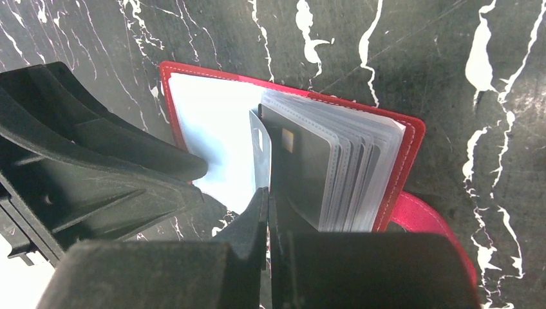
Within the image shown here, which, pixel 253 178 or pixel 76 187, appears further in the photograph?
pixel 253 178

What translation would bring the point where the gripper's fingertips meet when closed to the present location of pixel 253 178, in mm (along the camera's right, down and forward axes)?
(-6, -3, 38)

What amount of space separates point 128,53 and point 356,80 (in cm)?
16.3

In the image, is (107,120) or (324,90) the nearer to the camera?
(324,90)

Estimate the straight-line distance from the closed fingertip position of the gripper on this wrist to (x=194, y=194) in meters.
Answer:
0.05

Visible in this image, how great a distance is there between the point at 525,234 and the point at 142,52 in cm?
24.2

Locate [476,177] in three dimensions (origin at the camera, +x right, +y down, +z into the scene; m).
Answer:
(0.093, 0.009, 0.127)

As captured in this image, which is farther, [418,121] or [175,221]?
[175,221]

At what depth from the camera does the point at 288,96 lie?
0.15 metres

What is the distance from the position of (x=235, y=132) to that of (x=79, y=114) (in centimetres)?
10.2

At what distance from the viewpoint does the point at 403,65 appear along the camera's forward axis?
120 millimetres

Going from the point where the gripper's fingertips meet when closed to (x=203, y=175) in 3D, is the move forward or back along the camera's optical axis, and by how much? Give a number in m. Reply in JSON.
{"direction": "forward", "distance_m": 0.061}

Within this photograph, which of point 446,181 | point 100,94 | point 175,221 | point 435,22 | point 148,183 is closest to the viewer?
point 435,22

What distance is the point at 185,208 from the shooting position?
0.17 m

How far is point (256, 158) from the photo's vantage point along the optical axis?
172 mm

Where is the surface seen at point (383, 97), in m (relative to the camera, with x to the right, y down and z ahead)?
(0.051, -0.028, 0.130)

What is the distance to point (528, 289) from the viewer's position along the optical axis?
14.0 cm

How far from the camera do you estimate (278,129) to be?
0.15 m

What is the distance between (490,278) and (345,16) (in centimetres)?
15.4

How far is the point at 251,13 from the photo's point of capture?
0.14m

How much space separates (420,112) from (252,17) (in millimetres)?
94

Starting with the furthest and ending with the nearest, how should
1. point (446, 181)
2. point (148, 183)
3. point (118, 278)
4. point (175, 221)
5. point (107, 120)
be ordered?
point (175, 221) → point (107, 120) → point (148, 183) → point (446, 181) → point (118, 278)

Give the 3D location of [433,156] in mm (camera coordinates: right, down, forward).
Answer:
(76, 0, 132)

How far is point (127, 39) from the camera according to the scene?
0.19 m

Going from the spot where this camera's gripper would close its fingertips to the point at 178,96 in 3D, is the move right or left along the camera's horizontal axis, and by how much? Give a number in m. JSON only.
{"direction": "left", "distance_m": 0.054}

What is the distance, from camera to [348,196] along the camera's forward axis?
0.468 feet

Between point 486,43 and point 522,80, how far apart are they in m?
0.02
